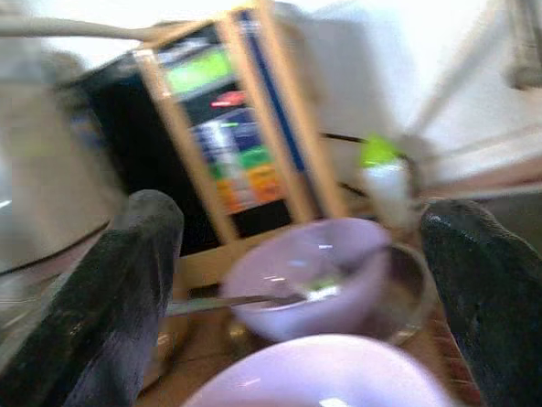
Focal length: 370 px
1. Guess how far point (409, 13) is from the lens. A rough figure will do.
46 cm
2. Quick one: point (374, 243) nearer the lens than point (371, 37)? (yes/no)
yes
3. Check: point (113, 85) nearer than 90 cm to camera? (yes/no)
yes
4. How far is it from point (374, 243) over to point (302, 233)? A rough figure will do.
9 cm
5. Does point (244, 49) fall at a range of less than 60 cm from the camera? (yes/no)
yes
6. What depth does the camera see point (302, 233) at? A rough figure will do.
38 cm
